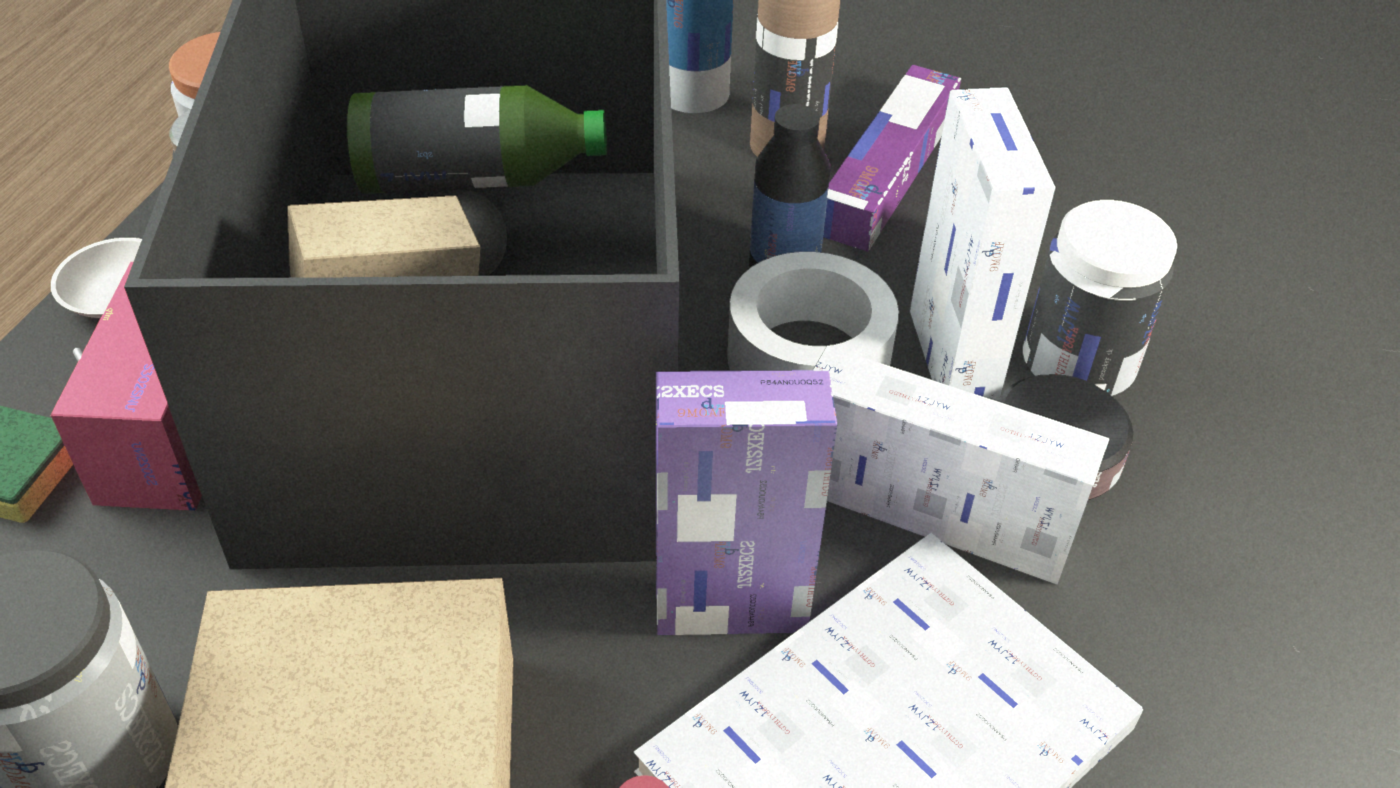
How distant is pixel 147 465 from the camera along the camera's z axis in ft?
2.608

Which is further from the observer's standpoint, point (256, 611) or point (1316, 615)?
point (1316, 615)

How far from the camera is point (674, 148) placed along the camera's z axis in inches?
43.00

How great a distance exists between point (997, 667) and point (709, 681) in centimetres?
15.7

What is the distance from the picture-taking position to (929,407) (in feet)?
2.531

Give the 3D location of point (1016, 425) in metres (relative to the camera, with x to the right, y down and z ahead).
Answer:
(0.178, 0.018, 0.763)

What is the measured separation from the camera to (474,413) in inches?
27.89

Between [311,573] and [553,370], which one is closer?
[553,370]

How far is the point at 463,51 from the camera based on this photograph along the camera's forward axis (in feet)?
3.213

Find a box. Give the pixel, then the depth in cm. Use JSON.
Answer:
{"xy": [979, 241], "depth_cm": 79.3}

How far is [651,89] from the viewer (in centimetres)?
100.9

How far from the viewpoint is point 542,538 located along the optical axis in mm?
786

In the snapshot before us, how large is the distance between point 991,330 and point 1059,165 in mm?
303

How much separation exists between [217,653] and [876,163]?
0.593m

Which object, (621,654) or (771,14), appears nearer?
(621,654)

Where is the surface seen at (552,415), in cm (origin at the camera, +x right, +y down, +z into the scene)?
(-7.7, 1.1, 71.2)

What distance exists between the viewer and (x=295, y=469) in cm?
73.4

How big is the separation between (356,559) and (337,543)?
1.8 centimetres
